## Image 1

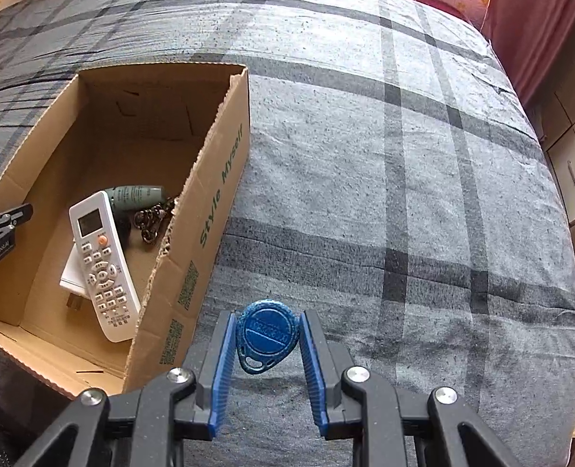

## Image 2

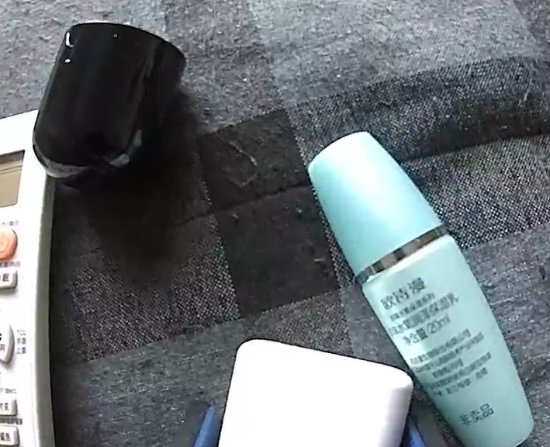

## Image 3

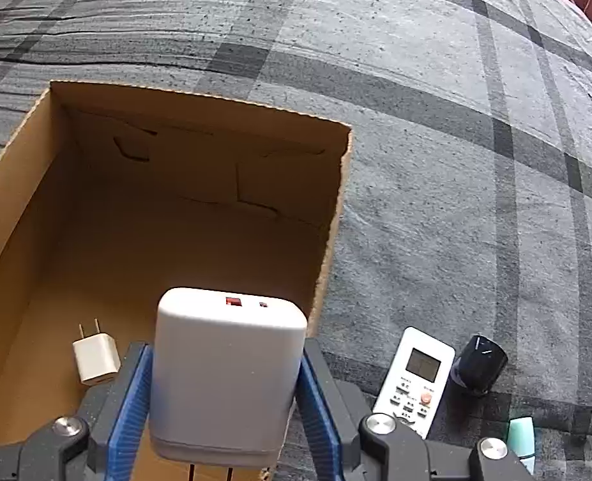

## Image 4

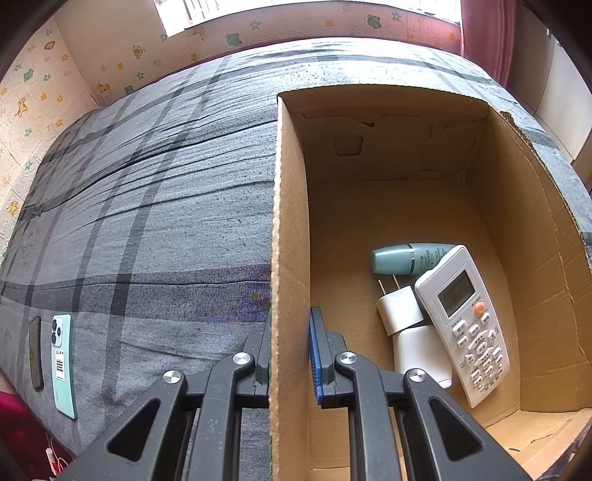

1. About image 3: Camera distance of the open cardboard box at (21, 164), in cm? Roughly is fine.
Approximately 21 cm.
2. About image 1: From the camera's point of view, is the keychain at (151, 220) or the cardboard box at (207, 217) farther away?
The keychain is the more distant one.
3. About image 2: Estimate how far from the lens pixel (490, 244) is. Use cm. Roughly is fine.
That's 12 cm.
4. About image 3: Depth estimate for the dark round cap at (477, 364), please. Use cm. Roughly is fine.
The dark round cap at (477, 364) sits about 26 cm away.
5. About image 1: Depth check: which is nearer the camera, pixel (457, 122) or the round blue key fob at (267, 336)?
The round blue key fob at (267, 336) is nearer the lens.
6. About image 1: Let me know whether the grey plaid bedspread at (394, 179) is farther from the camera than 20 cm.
Yep
